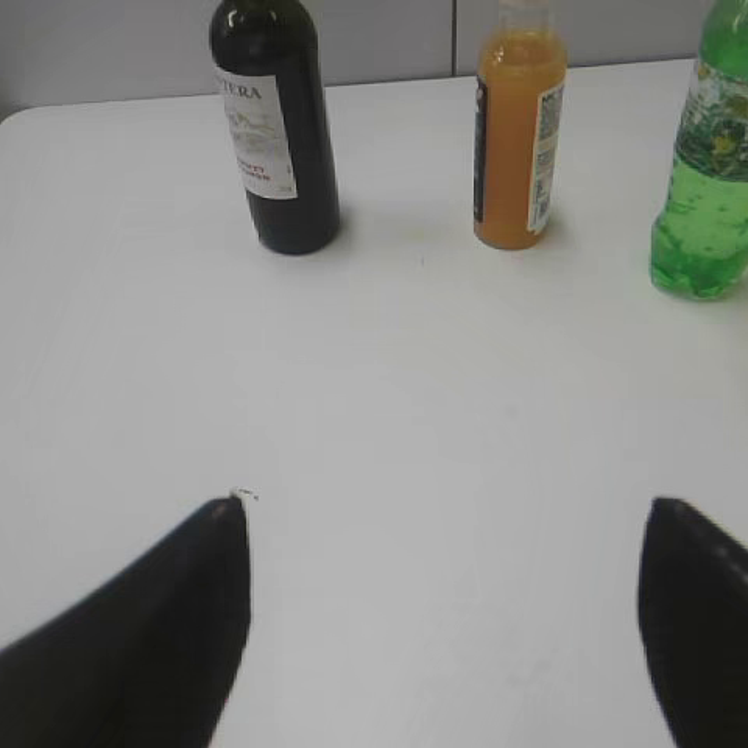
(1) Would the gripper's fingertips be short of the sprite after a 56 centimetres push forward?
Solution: no
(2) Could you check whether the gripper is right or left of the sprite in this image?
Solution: left
